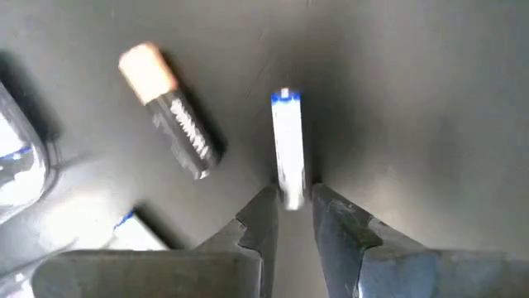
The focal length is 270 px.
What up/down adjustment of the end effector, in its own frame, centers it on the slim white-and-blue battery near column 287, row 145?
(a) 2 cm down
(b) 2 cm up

b

